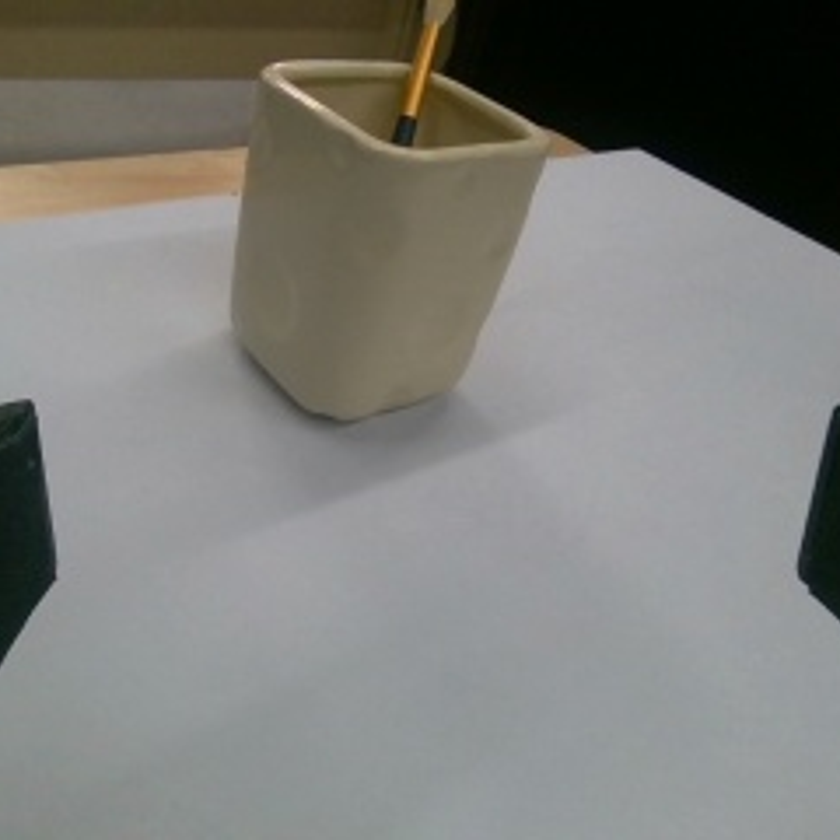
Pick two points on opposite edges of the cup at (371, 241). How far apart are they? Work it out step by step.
Real size ≈ 9.7 cm
Opposite edges: (241, 209), (503, 274)
Size in pixels = √((503 − 241)² + (274 − 209)²) = 270 px
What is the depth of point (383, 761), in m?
0.19
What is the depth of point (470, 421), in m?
0.31
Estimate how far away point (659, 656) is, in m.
0.24
